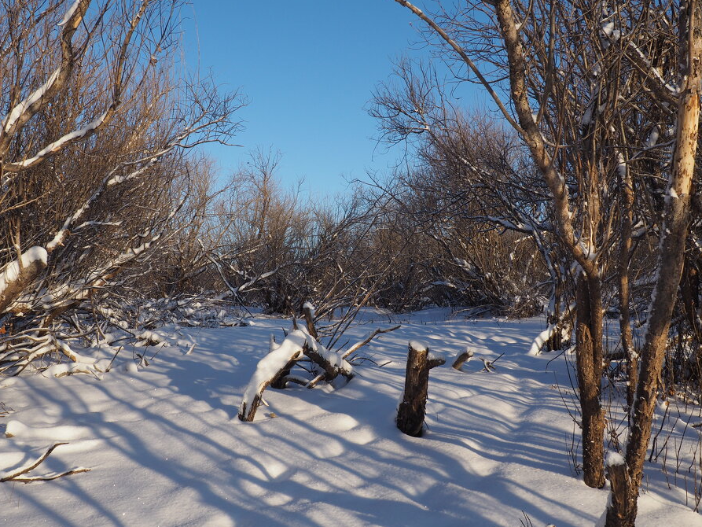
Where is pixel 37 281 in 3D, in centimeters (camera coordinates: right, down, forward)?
(-292, 17, 508)

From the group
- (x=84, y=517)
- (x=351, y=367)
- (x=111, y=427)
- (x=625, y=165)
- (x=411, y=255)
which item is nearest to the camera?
(x=84, y=517)

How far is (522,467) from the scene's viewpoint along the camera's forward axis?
9.80ft

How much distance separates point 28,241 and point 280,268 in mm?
5317

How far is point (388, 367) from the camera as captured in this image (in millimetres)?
5077

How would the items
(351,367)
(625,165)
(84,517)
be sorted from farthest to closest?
(351,367) → (625,165) → (84,517)

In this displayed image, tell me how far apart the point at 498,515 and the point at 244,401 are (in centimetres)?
175

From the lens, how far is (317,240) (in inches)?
437

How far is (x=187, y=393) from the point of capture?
13.9 ft

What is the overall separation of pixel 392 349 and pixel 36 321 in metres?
3.61

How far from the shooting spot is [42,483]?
9.15 ft

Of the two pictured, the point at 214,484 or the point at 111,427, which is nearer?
the point at 214,484

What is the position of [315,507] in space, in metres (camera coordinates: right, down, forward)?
(-0.16, 1.12, 2.59)

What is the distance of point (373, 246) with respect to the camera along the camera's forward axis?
11.3 metres

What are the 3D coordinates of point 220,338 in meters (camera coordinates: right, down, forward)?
(-1.54, 0.89, 6.56)

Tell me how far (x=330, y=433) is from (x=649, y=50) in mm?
2741

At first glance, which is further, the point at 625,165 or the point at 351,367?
the point at 351,367

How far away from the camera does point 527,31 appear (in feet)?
8.69

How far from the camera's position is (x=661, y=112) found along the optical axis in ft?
11.7

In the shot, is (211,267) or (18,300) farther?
(211,267)

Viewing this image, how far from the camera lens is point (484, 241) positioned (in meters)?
11.3

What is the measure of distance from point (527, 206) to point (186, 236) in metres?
5.22

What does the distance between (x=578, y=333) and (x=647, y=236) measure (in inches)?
84.1
